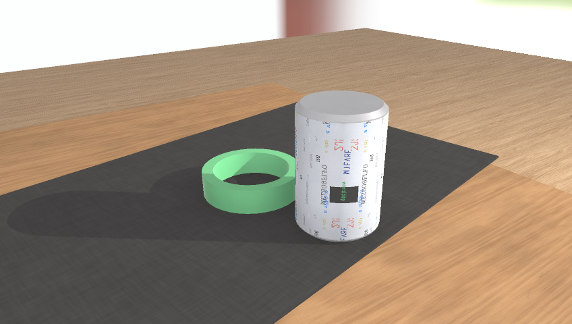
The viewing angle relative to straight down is 66°.
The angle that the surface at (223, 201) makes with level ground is 90°.
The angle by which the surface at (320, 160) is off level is 90°.
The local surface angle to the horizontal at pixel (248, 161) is 90°.
